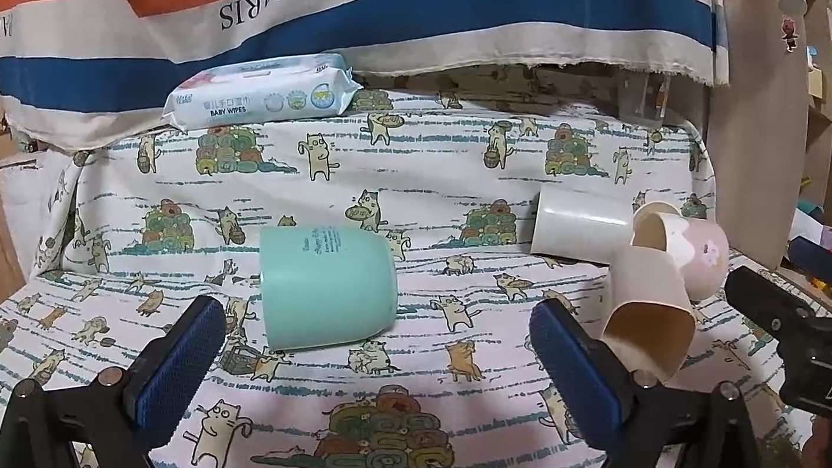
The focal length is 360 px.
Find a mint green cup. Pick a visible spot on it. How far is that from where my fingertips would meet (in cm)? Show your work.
Where the fingertips would meet: pixel (374, 288), depth: about 13.1 cm
Mint green cup: pixel (326, 280), depth: about 22.0 cm
Ahead = object depth - fingertip depth = 22.0 - 13.1 = 8.9 cm
Right of the fingertips: about -3.0 cm
Down from the fingertips: about 1.9 cm
Total distance = sqrt(ahead^2 + right^2 + down^2) = sqrt(8.9^2 + (-3.0)^2 + 1.9^2) = 9.6 cm
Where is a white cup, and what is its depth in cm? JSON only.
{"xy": [577, 224], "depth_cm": 33.6}
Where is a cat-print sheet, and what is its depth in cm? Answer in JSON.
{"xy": [427, 443], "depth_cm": 16.8}
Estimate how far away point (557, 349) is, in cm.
8.8
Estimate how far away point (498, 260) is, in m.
0.374
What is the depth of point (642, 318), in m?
0.231
